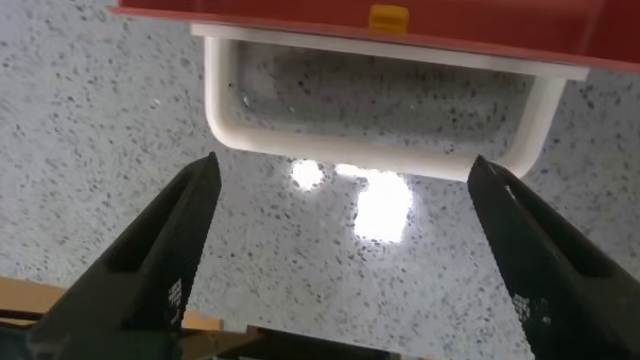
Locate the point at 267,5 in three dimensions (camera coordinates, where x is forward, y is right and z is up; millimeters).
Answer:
(174, -26, 88)

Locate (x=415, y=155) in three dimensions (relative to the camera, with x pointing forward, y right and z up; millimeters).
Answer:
(155, 43, 11)

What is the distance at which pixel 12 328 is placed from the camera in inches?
12.06

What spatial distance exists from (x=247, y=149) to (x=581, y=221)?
18.7 cm

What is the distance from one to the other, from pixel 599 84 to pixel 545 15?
0.147ft

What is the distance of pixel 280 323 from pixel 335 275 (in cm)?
5.7

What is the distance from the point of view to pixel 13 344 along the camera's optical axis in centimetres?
31.0

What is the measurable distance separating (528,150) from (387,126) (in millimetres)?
68

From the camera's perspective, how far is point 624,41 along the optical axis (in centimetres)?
13.8

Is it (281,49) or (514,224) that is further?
(281,49)

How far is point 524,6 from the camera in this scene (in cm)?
16.2

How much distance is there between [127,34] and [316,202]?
0.14 m

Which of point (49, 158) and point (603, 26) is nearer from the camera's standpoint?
point (603, 26)

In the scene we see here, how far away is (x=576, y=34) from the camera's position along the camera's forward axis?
0.528ft

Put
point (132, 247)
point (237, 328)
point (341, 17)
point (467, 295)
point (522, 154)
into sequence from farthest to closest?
point (237, 328), point (467, 295), point (341, 17), point (522, 154), point (132, 247)

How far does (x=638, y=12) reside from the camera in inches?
5.30

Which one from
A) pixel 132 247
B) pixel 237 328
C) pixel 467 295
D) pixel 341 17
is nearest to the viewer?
pixel 132 247

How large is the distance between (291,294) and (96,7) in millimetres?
203

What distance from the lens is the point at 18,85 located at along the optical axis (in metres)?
0.20

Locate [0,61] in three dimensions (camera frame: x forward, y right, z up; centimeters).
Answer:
(19.9, -18.7, 7.0)

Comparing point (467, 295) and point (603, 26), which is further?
point (467, 295)

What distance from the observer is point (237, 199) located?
211 millimetres

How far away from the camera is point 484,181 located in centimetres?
11.3
